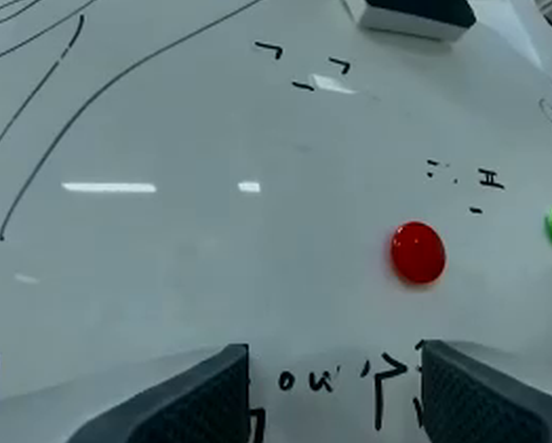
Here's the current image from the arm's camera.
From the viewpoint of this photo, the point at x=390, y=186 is 15.6 cm away.
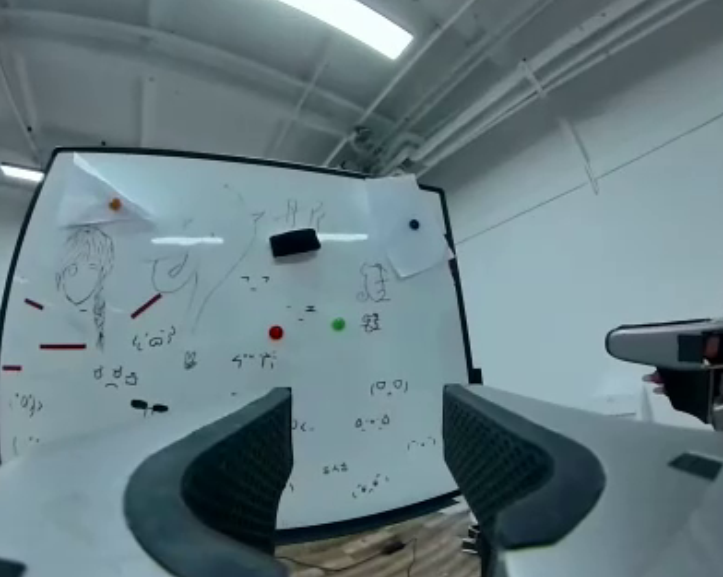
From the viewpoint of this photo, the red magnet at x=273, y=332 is 59.6 cm away.
